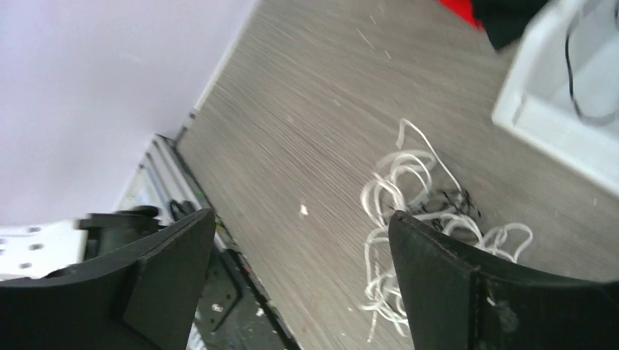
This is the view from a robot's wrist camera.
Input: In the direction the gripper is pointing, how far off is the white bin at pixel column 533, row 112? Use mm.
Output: 76 millimetres
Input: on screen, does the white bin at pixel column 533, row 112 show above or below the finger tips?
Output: above
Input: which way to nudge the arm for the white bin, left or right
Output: right
